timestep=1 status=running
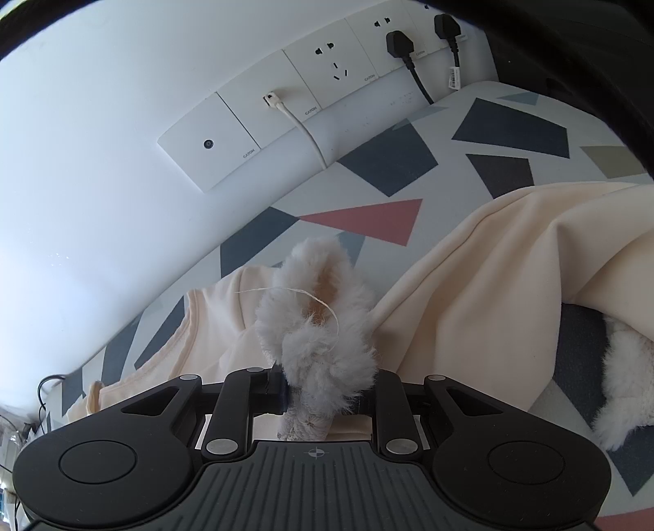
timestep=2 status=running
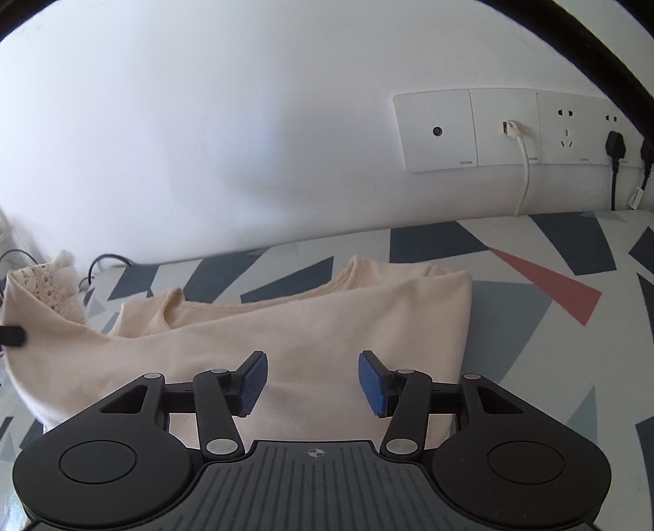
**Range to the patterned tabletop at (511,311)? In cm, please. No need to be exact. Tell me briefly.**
About 21 cm.

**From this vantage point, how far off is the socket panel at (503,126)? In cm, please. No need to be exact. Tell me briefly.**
The socket panel at (503,126) sits about 25 cm away.

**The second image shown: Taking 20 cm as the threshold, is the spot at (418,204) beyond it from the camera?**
Yes.

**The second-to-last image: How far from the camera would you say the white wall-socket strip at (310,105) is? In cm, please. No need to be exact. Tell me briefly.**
It's roughly 31 cm from the lens.

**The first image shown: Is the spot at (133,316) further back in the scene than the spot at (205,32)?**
Yes.

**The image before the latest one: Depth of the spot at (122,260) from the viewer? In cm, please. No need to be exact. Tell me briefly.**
35 cm or so.

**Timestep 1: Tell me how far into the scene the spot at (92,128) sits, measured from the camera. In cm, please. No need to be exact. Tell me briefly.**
Its depth is about 24 cm.

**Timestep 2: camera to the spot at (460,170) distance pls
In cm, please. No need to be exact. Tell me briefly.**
Looks like 30 cm.

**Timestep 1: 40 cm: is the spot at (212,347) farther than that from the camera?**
No.

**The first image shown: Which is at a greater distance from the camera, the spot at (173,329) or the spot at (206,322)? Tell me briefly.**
The farther one is the spot at (173,329).

